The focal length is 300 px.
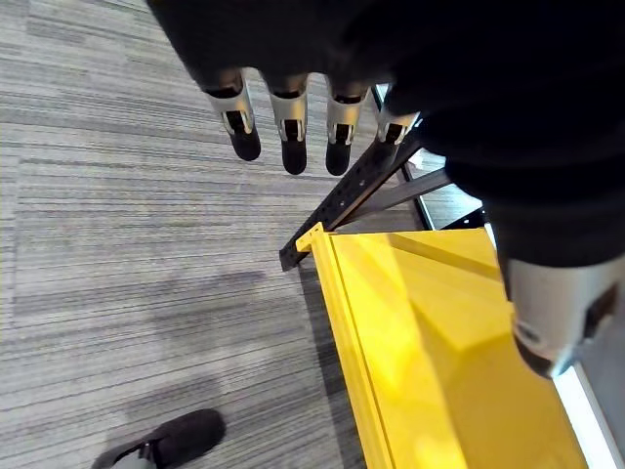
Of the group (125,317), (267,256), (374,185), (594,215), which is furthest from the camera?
(267,256)

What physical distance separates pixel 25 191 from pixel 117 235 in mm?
151

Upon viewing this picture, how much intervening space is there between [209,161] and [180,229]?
16.3 centimetres

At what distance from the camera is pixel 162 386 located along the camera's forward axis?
0.491 m

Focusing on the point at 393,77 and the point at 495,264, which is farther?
the point at 495,264

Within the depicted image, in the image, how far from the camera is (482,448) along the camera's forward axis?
46.6 cm

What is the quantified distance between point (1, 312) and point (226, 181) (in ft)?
1.346

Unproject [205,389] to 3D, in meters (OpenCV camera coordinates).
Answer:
(-0.189, 0.228, 0.511)

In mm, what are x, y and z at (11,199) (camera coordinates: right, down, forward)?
(-494, -84, 488)

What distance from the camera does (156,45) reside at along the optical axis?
0.675 meters

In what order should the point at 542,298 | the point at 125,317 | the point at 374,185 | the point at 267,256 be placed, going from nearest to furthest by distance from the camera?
the point at 542,298
the point at 374,185
the point at 125,317
the point at 267,256

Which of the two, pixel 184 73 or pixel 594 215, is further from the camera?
pixel 184 73

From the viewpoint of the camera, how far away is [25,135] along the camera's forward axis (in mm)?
521

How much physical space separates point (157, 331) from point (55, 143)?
378mm

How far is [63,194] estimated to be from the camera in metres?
0.520

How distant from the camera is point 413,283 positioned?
0.525m

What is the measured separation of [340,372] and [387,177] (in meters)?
0.401

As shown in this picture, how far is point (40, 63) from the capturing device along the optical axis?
0.565 metres

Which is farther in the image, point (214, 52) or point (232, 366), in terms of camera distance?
point (232, 366)

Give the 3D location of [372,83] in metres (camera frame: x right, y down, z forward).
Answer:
(0.011, -0.034, 0.062)

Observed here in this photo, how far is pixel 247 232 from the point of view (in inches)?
24.69

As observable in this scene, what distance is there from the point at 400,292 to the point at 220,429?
0.371 m

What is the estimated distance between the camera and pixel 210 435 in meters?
0.494
